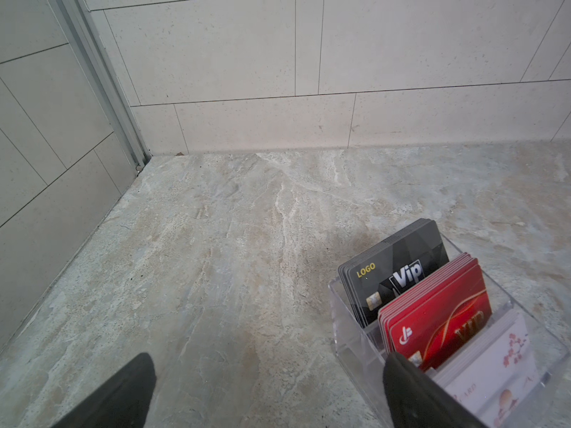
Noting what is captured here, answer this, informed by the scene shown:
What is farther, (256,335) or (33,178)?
(33,178)

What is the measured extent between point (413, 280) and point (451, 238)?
0.14 m

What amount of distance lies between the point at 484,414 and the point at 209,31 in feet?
1.55

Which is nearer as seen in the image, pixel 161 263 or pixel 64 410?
pixel 64 410

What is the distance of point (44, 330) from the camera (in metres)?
0.20

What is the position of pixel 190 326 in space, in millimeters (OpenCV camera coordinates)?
(-88, 97, 207)

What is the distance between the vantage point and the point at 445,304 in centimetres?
16.0

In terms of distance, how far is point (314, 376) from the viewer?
0.583 ft

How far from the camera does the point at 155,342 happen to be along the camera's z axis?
19.7 centimetres

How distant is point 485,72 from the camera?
0.39 metres

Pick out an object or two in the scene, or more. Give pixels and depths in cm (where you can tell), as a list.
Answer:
- red credit cards [438, 315]: 15.6 cm
- clear box [341, 325]

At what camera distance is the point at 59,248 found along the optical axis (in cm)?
30.9

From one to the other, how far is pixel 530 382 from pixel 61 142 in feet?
1.77

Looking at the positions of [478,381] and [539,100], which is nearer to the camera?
[478,381]

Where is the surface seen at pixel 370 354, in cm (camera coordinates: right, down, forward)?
(5.0, 7.9, 14.2)

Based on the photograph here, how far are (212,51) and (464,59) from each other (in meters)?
0.37

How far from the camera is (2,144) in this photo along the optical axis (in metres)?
0.25

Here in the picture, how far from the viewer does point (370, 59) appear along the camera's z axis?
38.2 centimetres
